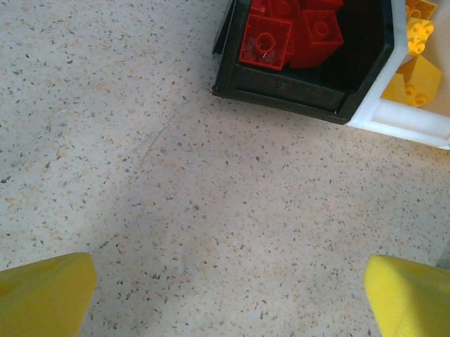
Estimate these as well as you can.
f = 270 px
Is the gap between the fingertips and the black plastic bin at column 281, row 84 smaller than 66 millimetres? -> no
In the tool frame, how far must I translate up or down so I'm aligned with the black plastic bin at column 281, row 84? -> 3.5 centimetres up
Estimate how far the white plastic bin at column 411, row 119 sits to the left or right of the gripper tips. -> 16.0 centimetres to the right
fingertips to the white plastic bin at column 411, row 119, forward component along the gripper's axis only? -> 16.8 centimetres
